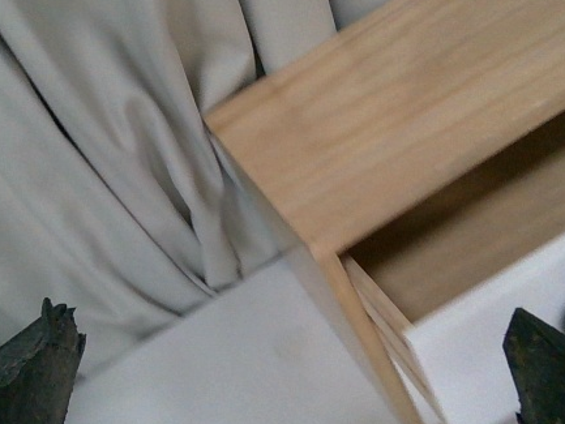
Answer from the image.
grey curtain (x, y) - (15, 102)
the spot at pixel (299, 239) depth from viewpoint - 11.1 in
